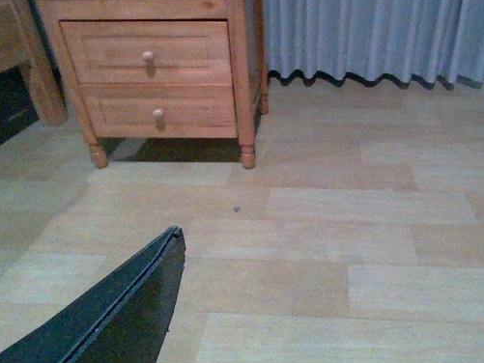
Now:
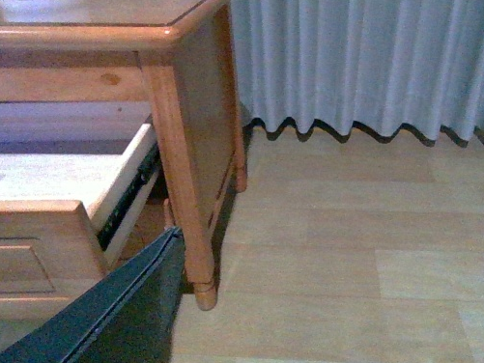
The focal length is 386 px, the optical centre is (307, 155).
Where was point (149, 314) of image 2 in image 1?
on the gripper
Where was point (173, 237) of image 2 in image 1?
on the gripper
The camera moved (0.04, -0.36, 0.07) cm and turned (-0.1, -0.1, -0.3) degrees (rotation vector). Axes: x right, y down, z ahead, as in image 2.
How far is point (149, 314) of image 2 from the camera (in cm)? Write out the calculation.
Match in image 1: it moves with the camera, so can't triangulate
Depth: about 8.3 cm
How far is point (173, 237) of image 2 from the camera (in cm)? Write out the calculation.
Match in image 1: it moves with the camera, so can't triangulate
Depth: about 9.4 cm
